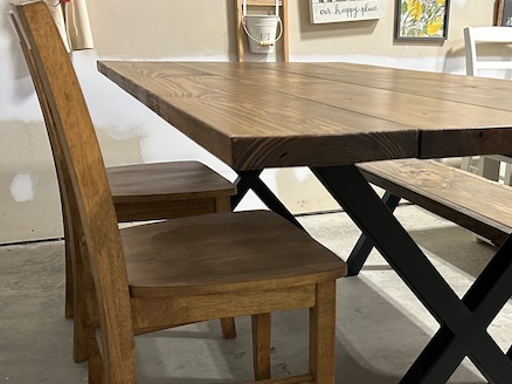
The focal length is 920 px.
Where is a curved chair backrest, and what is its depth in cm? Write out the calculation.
Location: (78, 166)
Opposite edges: (33, 1), (128, 349)
Size in the image = sqrt((128 - 33)^2 + (349 - 1)^2) = 361 px
Real size: about 59.9 cm
Depth = focal length * real size / size in the image = 920 * 59.9 / 361 = 152.7 cm
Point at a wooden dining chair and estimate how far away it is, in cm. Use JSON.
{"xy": [173, 279], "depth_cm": 166.3}
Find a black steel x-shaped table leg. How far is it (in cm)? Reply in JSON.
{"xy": [451, 330], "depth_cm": 164.9}
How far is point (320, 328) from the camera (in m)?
1.76
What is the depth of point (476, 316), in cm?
166.4
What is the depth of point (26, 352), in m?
2.38
